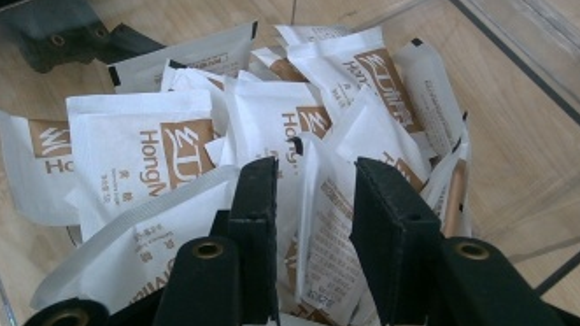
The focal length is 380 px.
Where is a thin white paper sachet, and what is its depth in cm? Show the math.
Pixel: (142, 134)
Edges: (76, 168), (209, 160)
Span in pixels = √((209 - 76)² + (168 - 160)²) = 133 px
True span ≈ 4.4 cm
Distance = focal length · true span / span in pixels = 380 · 4.4 / 133 = 12.6 cm
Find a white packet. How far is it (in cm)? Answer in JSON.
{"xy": [34, 139], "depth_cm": 13.5}
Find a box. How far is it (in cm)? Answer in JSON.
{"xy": [540, 35], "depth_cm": 25.6}
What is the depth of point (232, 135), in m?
0.137
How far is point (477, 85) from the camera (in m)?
0.236
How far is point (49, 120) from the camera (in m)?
0.144
